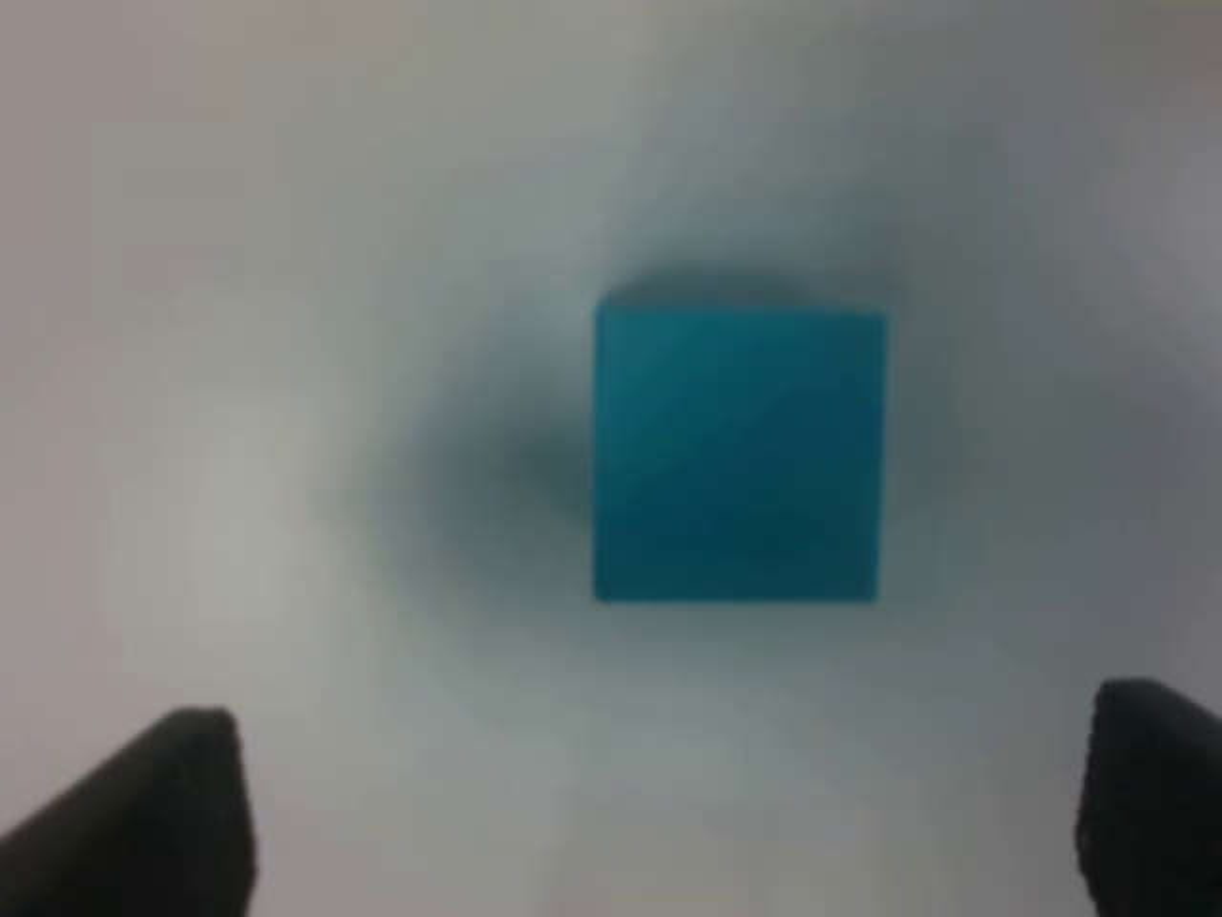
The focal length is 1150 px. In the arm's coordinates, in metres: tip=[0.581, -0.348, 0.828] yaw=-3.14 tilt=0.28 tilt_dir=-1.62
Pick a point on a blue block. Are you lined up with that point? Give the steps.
Blue block: pixel (736, 415)
Where the gripper would land: (625, 591)
Offset right in the image: about 0.014 m
Offset up in the image: about 0.034 m
Image right, in the arm's axes = (cos(yaw), sin(yaw)) = (cos(-3.14), sin(-3.14)) = (-1.000, -0.002)
Image up, in the arm's axes = (-sin(yaw), cos(yaw)) = (0.002, -1.000)
Move = offset right * image right + offset up * image up = 0.014 * (-1.000, -0.002) + 0.034 * (0.002, -1.000) = (-0.014, -0.034) m
Goal = tip + move = (0.581, -0.348) + (-0.014, -0.034) = (0.567, -0.382) m
Length of the move = sqrt((-0.014)^2 + (-0.034)^2) = 0.037 m
Lined up (within 0.02 m)? 0.037 >= 0.02, so no
